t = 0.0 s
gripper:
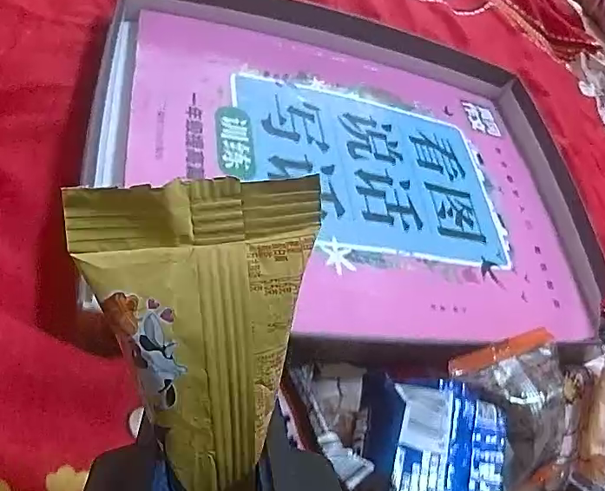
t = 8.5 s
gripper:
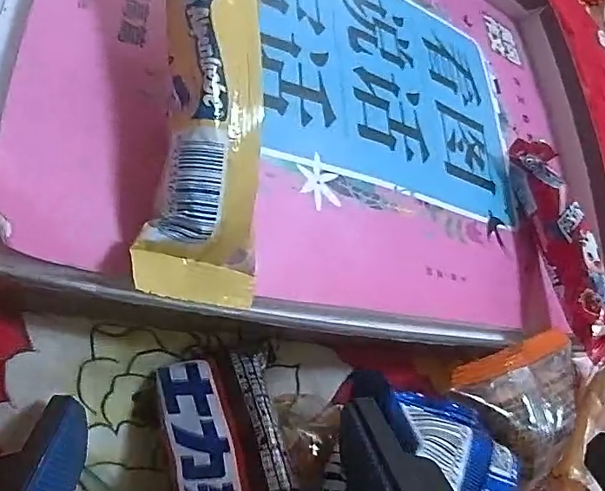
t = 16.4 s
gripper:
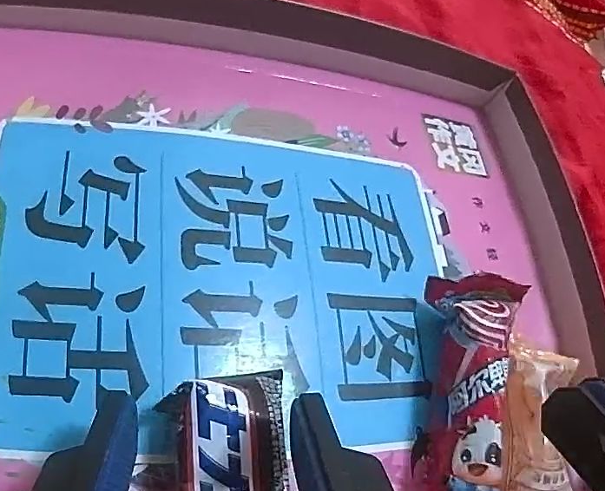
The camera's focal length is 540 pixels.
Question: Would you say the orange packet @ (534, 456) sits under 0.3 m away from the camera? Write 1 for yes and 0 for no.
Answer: 1

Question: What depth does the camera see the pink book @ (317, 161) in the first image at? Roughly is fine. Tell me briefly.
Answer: It's roughly 0.29 m from the lens.

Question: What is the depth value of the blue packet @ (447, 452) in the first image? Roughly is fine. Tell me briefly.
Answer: Close to 0.17 m.

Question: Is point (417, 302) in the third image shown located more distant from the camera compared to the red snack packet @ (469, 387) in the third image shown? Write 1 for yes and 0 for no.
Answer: 1

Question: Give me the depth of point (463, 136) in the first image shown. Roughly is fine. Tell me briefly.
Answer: Its depth is about 0.36 m.

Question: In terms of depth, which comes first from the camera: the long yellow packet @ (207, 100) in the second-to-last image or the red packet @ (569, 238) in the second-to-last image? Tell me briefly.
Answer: Closer: the long yellow packet

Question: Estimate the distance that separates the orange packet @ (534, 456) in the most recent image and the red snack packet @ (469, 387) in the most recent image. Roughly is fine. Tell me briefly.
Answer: About 0.04 m.

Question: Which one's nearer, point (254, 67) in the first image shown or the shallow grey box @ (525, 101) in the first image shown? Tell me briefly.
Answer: Closer: point (254, 67) in the first image shown

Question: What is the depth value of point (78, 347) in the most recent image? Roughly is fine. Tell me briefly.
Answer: Around 0.14 m.

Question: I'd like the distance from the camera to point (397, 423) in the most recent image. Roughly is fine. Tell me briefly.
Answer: It's about 0.17 m away.

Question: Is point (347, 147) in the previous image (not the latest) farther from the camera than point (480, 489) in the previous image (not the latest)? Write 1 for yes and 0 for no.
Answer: 1

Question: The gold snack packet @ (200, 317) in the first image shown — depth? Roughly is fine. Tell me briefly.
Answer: I'd estimate 0.08 m.

